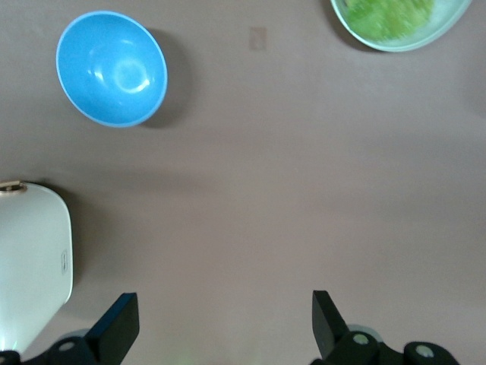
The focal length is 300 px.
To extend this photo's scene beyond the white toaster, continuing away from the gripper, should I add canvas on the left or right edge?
Left.
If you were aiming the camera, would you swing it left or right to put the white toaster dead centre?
Left.
